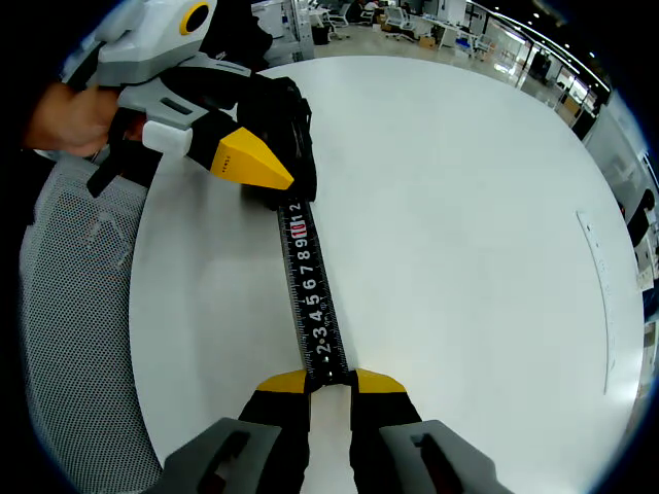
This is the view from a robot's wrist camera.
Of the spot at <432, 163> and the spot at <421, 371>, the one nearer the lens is the spot at <421, 371>.
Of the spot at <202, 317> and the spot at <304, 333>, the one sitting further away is the spot at <202, 317>.
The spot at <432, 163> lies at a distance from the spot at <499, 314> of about 14.3 centimetres.
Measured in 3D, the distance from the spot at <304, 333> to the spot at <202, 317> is 8.8 centimetres.
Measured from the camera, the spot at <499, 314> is 12.7 centimetres away.
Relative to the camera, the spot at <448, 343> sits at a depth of 12.5 centimetres.
